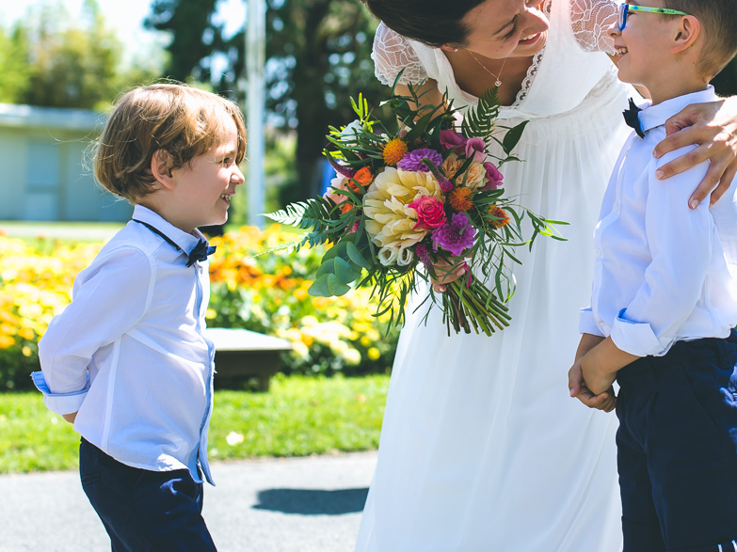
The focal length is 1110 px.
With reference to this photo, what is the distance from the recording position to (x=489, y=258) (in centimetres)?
282

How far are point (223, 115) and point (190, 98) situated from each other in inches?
3.4

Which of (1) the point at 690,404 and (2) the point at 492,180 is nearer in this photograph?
(1) the point at 690,404

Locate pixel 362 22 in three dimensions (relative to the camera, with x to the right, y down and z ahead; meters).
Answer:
(-0.18, -7.55, 32.71)

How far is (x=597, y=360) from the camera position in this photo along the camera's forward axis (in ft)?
7.63

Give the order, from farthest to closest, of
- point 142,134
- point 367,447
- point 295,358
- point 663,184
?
point 295,358 > point 367,447 > point 142,134 > point 663,184

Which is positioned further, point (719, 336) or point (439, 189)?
point (439, 189)

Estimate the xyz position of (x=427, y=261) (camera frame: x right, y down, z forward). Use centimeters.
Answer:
(14, -3, 269)

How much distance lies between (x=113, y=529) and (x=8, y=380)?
16.9ft

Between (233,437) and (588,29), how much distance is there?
3794 mm

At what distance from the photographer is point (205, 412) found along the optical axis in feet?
8.77

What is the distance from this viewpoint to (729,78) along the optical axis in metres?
16.4

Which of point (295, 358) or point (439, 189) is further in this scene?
point (295, 358)

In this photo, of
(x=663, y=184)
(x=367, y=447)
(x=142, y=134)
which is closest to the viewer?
(x=663, y=184)

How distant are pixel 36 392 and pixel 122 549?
5.08 m

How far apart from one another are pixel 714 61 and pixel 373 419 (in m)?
4.45

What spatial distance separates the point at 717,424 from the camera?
2.25 meters

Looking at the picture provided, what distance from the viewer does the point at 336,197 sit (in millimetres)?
2893

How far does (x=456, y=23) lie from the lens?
8.62ft

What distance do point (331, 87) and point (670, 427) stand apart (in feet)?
103

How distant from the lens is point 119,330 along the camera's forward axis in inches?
99.2

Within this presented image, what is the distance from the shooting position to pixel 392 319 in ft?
10.0

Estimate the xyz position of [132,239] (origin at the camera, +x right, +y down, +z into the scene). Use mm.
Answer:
(-521, -84, 2539)
